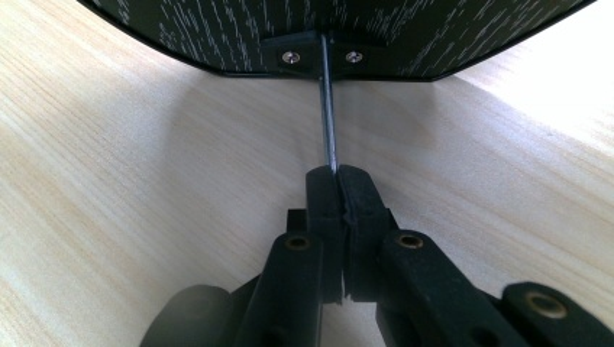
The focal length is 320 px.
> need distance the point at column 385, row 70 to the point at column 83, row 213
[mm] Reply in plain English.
In the real scene, the point at column 385, row 70 and the point at column 83, row 213 are separated by 124 mm, point to point.
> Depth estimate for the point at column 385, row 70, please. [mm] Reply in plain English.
The distance from the camera to the point at column 385, row 70 is 124 mm.
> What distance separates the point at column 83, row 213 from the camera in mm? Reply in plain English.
The image puts the point at column 83, row 213 at a depth of 110 mm.
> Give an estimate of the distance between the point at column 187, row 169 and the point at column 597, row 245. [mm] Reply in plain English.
distance from the point at column 187, row 169 to the point at column 597, row 245 is roughly 154 mm
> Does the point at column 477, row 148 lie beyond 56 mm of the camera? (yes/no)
Yes
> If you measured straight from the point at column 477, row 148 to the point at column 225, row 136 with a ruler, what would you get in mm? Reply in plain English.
The point at column 225, row 136 lies at a distance from the point at column 477, row 148 of about 104 mm.
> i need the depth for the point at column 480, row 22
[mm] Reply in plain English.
The point at column 480, row 22 appears at a camera distance of 98 mm.
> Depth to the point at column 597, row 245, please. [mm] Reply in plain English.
Relative to the camera, the point at column 597, row 245 sits at a depth of 114 mm.
